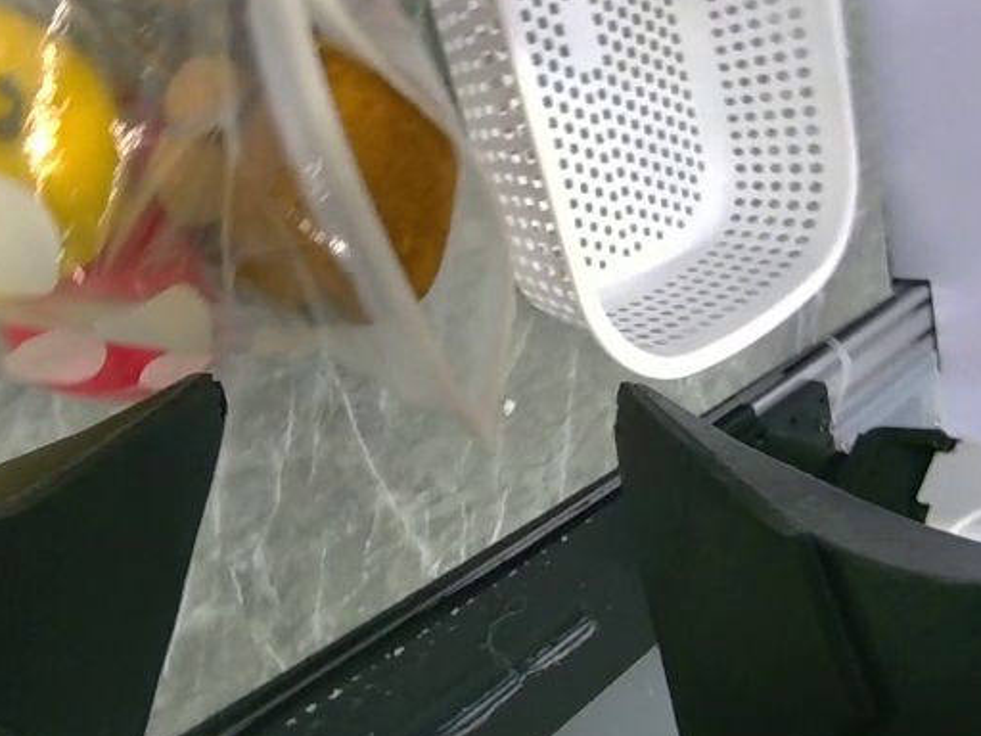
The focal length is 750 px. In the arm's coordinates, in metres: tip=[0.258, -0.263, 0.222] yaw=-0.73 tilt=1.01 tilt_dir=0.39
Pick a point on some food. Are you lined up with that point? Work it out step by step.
Food: pixel (46, 169)
Spot straight below the gripper: (158, 338)
Gap right in the picture: about -0.057 m
Gap up in the picture: about 0.049 m
Picture right, in the arm's axes = (cos(yaw), sin(yaw)) = (cos(-0.73), sin(-0.73)) = (0.745, -0.667)
Picture up, in the arm's axes = (-sin(yaw), cos(yaw)) = (0.667, 0.745)
Move = gap right * picture right + gap up * picture up = -0.057 * (0.745, -0.667) + 0.049 * (0.667, 0.745) = (-0.010, 0.075) m
Target = tip + move = (0.258, -0.263) + (-0.010, 0.075) = (0.248, -0.188) m
Length of the move = sqrt((-0.010)^2 + 0.075^2) = 0.076 m
Lined up (within 0.02 m)? 0.076 >= 0.02, so no
